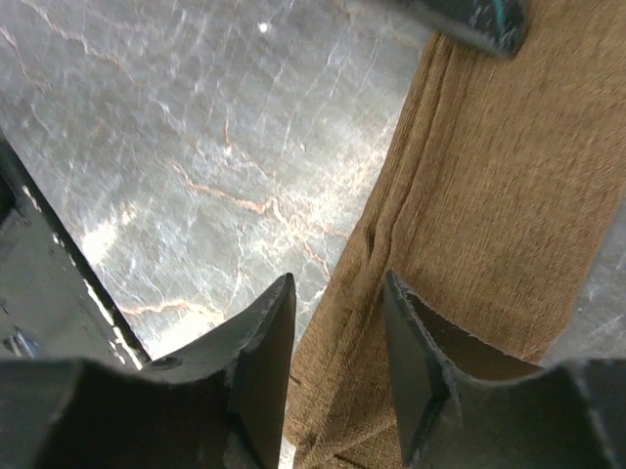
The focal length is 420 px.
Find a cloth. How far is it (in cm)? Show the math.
Location: (523, 134)
Endpoints: (381, 173), (586, 272)
Apparent size = √((586 - 381)² + (272 - 173)²) = 228 px
Actual size ≈ 8.3 cm
Depth = focal length · actual size / apparent size = 420 · 8.3 / 228 = 15.3 cm
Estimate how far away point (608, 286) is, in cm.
15.5
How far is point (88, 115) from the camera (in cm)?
23.0
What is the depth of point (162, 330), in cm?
22.3
